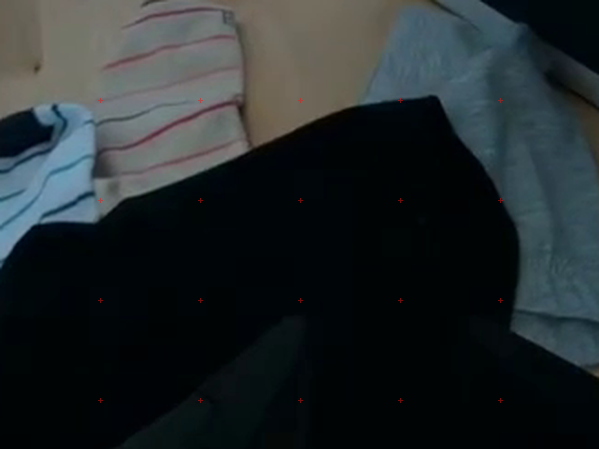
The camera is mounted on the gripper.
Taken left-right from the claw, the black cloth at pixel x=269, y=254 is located 2.9 cm to the left.
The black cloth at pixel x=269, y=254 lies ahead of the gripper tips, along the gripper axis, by 8.0 cm.
